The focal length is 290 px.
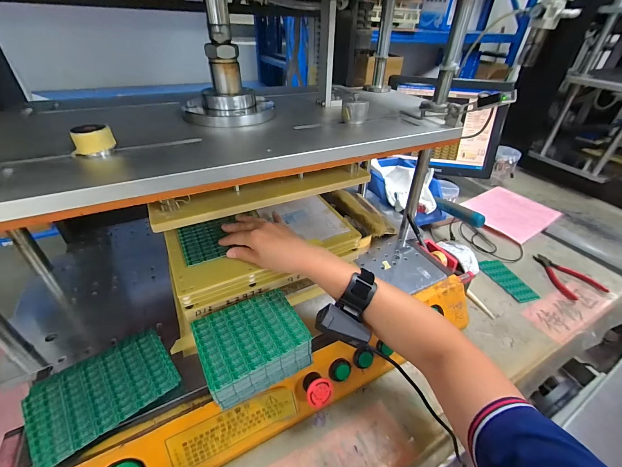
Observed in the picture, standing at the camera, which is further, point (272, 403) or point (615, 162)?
point (615, 162)

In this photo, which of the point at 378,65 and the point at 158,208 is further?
the point at 378,65

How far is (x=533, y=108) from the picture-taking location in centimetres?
109.9

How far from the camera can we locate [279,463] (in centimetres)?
38.2

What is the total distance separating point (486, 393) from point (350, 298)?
176mm

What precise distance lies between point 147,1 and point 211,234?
392mm

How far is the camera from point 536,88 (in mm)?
1070

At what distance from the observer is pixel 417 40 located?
178.1 centimetres

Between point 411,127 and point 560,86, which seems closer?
point 411,127

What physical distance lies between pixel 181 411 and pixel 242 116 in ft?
1.295

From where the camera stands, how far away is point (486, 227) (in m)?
0.778

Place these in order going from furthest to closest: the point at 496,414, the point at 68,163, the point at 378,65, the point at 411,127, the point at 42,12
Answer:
the point at 42,12 > the point at 378,65 > the point at 411,127 > the point at 68,163 > the point at 496,414

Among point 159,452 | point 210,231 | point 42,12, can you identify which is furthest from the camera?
point 42,12

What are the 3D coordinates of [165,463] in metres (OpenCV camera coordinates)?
(-0.167, 0.267, 0.344)

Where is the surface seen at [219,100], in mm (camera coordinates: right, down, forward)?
(-130, -191, 418)

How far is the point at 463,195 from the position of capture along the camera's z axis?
1027 millimetres

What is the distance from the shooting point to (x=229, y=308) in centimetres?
40.3

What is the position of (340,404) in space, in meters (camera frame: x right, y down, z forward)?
(0.045, 0.261, 0.444)

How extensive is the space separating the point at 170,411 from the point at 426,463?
0.335 meters

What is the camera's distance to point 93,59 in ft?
4.823

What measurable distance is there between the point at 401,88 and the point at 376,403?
0.868 meters

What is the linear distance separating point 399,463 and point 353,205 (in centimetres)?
46.2

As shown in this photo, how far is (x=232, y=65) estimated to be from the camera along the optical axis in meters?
0.401
